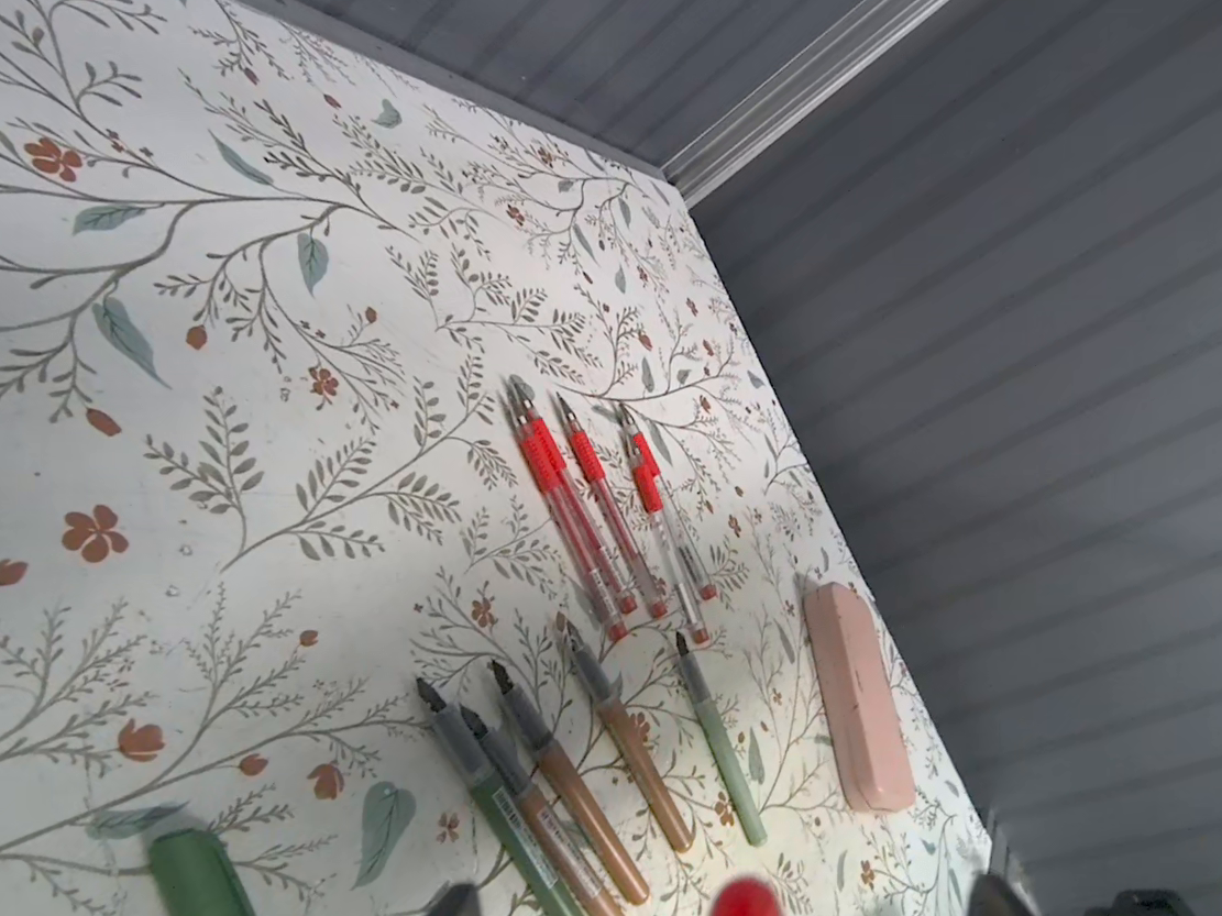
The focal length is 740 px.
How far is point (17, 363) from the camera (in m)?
0.223
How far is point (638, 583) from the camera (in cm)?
43.5
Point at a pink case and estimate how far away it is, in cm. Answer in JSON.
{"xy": [877, 777], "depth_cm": 52.9}
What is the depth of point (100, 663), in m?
0.211
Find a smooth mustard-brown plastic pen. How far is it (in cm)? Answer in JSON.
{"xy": [554, 763], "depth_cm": 32.1}
